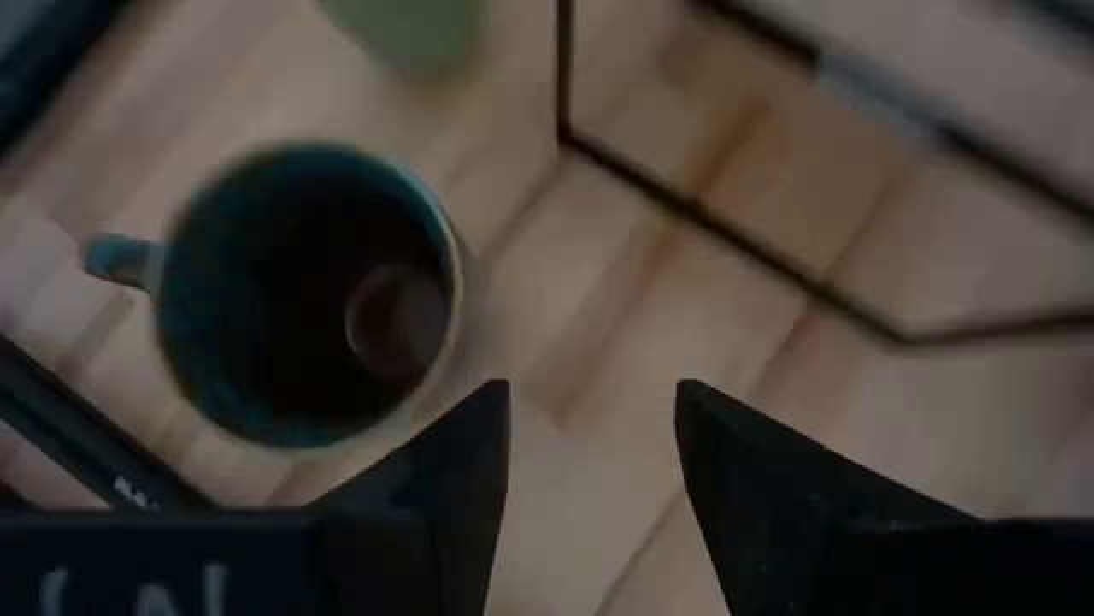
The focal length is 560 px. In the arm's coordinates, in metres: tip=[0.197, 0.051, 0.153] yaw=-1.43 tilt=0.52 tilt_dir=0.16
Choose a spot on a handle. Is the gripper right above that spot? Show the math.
Handle: pixel (123, 259)
Where the gripper would land: (577, 410)
Gap right in the picture: about -0.143 m
Gap up in the picture: about 0.046 m
Picture right, in the arm's axes = (cos(yaw), sin(yaw)) = (cos(-1.43), sin(-1.43)) = (0.140, -0.990)
Picture up, in the arm's axes = (-sin(yaw), cos(yaw)) = (0.990, 0.140)
Move = gap right * picture right + gap up * picture up = -0.143 * (0.140, -0.990) + 0.046 * (0.990, 0.140) = (0.026, 0.148) m
Goal = tip + move = (0.197, 0.051) + (0.026, 0.148) = (0.223, 0.199) m
Length of the move = sqrt(0.026^2 + 0.148^2) = 0.150 m
Lined up (within 0.02 m)? 0.150 >= 0.02, so no
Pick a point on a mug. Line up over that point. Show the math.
Mug: pixel (301, 274)
Where the gripper would land: (577, 410)
Gap right in the picture: about -0.113 m
Gap up in the picture: about 0.053 m
Picture right, in the arm's axes = (cos(yaw), sin(yaw)) = (cos(-1.43), sin(-1.43)) = (0.140, -0.990)
Picture up, in the arm's axes = (-sin(yaw), cos(yaw)) = (0.990, 0.140)
Move = gap right * picture right + gap up * picture up = -0.113 * (0.140, -0.990) + 0.053 * (0.990, 0.140) = (0.037, 0.119) m
Goal = tip + move = (0.197, 0.051) + (0.037, 0.119) = (0.234, 0.170) m
Length of the move = sqrt(0.037^2 + 0.119^2) = 0.125 m
Already lined up (within 0.02 m)? 0.125 >= 0.02, so no
